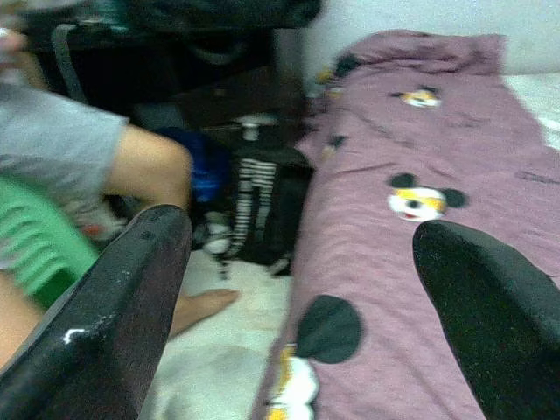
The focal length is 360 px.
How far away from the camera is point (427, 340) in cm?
40.9

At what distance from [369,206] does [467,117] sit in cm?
41.7

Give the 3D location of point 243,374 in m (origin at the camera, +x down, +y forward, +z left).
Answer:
(0.402, 0.865, 0.087)

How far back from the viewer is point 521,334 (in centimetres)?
6.0

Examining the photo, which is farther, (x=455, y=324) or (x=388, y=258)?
(x=388, y=258)

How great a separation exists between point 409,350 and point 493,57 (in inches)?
38.08

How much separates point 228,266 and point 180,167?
0.471 meters

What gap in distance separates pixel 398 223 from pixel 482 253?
1.748ft

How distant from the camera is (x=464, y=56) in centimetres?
103.5

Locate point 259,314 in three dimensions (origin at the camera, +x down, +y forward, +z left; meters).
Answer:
(0.293, 0.995, 0.056)

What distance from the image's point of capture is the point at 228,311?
1.013m

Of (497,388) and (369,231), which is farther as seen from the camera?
(369,231)

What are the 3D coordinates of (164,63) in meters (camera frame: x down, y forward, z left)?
(-0.378, 0.926, 0.297)

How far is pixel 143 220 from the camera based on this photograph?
0.087 metres

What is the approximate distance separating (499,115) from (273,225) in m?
0.634

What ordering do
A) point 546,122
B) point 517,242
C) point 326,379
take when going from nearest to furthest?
point 326,379 < point 517,242 < point 546,122

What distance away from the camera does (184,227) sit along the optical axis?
0.097 meters

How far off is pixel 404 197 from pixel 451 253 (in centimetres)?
58.4

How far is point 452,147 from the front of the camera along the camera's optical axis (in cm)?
74.9

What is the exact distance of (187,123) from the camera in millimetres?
1039

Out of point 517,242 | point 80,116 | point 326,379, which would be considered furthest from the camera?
point 80,116

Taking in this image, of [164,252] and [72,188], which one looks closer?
[164,252]

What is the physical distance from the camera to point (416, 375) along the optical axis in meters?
0.376
